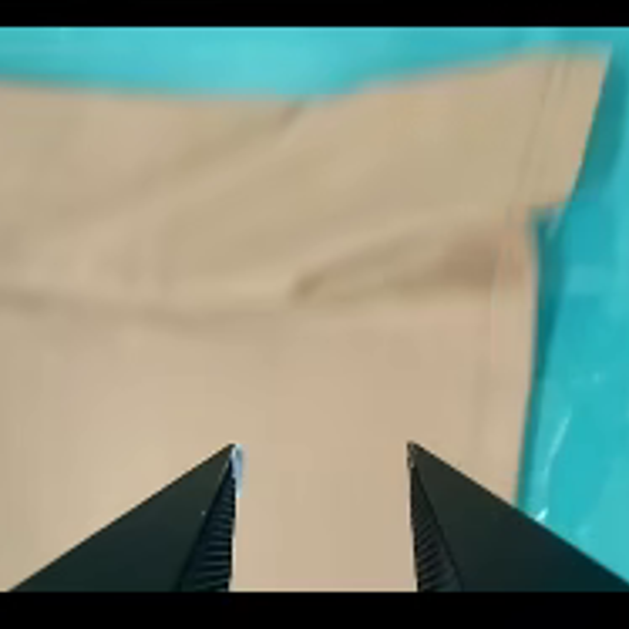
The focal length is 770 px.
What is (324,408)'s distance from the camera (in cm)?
35.8

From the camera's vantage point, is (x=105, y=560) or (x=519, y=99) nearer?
(x=105, y=560)

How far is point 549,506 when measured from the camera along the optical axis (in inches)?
13.07

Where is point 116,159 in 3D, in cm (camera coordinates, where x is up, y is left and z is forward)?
(7.5, 9.6, 37.2)

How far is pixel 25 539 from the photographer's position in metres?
0.417

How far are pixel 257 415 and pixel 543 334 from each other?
0.136 metres

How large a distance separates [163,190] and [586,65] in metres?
0.190

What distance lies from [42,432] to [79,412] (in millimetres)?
27

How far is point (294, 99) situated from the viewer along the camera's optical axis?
1.127 feet

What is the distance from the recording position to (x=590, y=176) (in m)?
0.313

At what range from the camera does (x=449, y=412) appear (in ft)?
1.118

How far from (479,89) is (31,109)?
0.704 ft

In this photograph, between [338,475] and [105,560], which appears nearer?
[105,560]

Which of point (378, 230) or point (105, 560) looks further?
point (378, 230)

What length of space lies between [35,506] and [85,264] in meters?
0.139

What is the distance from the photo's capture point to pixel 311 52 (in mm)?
339

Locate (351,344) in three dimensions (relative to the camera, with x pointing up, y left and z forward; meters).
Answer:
(-0.014, -0.017, 0.350)

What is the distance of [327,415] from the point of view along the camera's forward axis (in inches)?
14.08

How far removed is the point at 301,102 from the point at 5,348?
20.3 centimetres

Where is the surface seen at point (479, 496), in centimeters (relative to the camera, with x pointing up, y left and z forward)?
(-3.2, -2.9, 13.5)

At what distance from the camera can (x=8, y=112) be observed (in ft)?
1.259
